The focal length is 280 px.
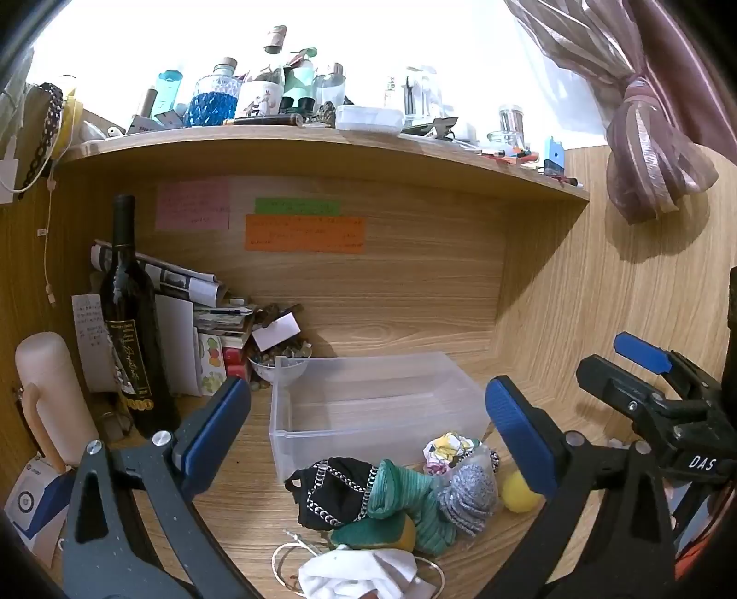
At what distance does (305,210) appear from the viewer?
44.6 centimetres

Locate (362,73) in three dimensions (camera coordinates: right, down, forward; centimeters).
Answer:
(-0.9, -41.7, 40.6)

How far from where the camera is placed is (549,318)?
17.21 inches

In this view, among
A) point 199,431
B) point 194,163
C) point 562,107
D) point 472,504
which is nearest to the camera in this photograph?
point 199,431

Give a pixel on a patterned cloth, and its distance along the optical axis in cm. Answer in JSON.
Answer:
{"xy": [445, 449], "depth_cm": 26.6}

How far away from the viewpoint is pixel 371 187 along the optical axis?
18.21 inches

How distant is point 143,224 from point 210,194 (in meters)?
0.143

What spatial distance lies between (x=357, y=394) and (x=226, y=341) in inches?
8.19

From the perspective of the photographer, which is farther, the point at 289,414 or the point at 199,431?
the point at 289,414

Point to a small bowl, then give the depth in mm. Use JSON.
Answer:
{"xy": [276, 364], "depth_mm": 351}

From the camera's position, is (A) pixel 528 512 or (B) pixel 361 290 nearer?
(A) pixel 528 512

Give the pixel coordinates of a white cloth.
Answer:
(364, 573)

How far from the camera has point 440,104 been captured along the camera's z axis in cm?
41.4

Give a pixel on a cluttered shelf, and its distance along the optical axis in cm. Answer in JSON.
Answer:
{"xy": [322, 138], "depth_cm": 23.1}

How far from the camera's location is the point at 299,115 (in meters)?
0.219

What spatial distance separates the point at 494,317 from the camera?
1.962ft

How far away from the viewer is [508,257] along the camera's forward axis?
21.59 inches

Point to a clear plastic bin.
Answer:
(294, 414)

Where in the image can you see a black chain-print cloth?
[332, 493]

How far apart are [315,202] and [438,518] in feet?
1.508

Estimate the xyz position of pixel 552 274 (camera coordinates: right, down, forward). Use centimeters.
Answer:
(33.3, -4.3, 43.0)

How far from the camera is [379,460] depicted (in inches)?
10.61

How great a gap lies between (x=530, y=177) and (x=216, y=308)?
44.7 centimetres
